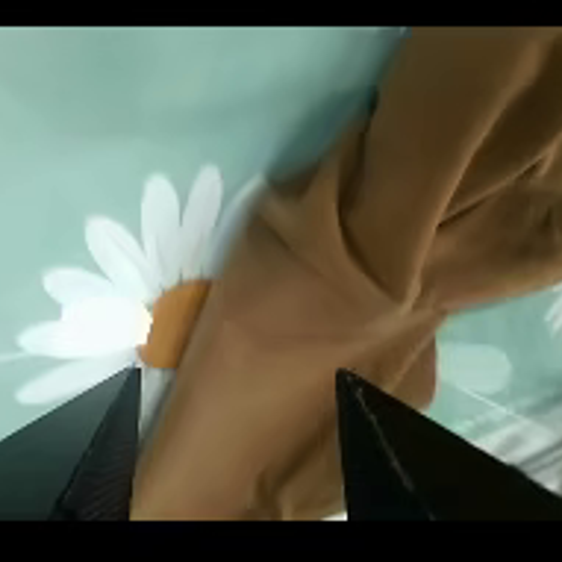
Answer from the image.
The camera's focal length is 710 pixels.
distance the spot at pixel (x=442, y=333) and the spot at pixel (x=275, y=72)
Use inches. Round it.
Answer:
7 inches
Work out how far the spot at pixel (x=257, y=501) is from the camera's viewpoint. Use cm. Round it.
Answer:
33 centimetres
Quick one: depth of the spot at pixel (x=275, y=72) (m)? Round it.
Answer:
0.23 metres
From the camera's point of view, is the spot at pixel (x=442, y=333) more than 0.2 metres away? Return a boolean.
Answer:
True
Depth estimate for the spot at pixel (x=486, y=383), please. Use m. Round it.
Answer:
0.43 metres
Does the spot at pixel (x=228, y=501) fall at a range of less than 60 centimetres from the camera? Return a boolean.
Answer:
True
